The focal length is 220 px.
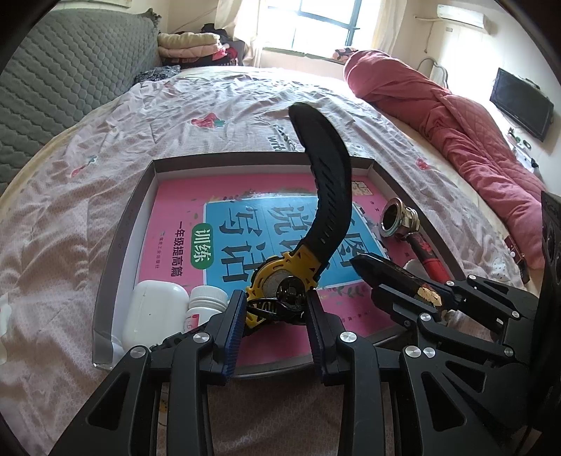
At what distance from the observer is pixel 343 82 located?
4.005ft

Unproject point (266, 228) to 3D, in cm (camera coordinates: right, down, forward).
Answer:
(-1.0, -1.1, 20.1)

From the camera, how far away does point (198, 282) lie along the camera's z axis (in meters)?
0.156

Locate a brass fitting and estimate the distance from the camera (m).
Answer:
(400,218), 0.184 m

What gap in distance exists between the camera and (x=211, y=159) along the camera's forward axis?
236 mm

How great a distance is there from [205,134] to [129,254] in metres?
0.276

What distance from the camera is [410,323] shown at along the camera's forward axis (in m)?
0.108

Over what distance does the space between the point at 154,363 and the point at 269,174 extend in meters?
0.241

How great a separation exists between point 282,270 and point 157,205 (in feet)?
0.537

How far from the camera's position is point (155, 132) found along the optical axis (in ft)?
1.079

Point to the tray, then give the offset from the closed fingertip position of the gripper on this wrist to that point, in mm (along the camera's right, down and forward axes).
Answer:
(116, 242), offset (-128, -33, 7)

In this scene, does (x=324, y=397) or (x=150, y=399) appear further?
(x=324, y=397)

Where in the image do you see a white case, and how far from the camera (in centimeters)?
[154,312], 11.4 centimeters

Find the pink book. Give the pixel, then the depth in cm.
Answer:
[182, 207], 20.8 cm

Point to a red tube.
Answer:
(430,260)

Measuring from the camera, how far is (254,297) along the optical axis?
122 mm

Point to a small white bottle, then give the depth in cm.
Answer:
[207,302], 12.3 cm

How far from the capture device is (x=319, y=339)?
0.259ft

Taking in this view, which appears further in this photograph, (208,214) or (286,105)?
(286,105)

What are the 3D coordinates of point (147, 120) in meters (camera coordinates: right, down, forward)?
(-0.287, -0.264, 0.361)

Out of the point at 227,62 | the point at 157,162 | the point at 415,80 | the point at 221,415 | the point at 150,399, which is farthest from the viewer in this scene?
the point at 227,62

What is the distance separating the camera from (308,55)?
1.972 meters

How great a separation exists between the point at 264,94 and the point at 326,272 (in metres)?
0.586
